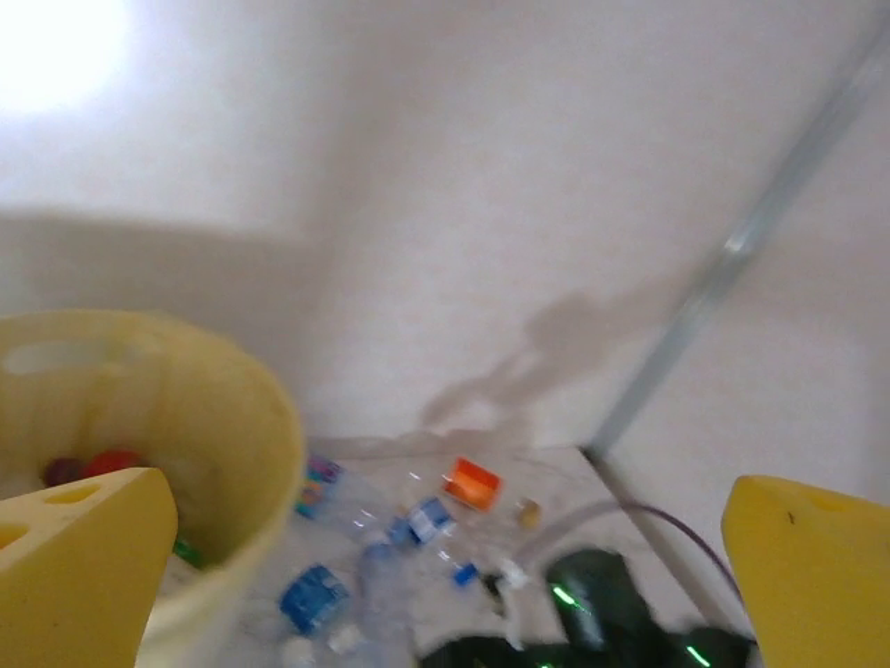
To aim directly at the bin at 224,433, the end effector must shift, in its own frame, down.
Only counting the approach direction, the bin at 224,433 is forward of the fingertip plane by 11 inches.
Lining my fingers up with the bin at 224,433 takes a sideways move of 8 inches to the left.
